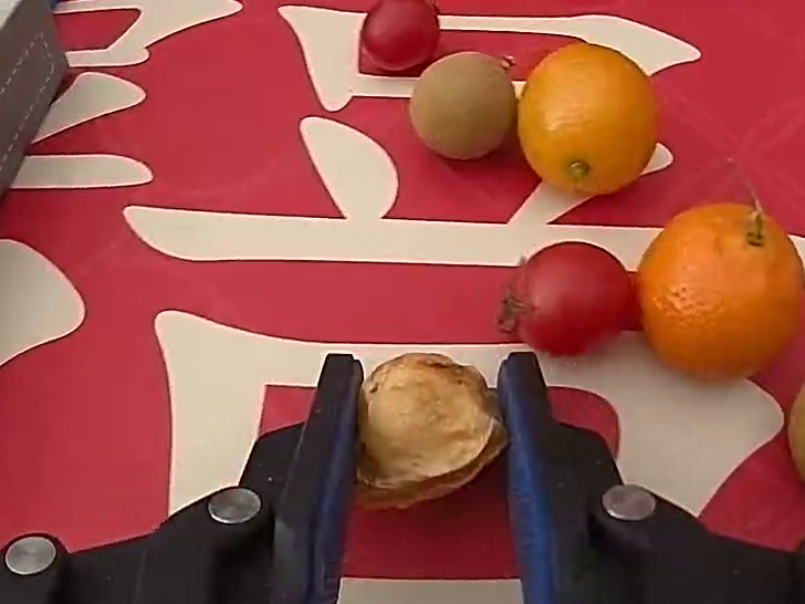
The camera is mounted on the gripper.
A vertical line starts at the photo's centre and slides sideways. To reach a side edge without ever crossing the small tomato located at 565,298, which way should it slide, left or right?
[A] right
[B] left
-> B
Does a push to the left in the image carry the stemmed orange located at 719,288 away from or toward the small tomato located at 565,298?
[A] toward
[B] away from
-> A
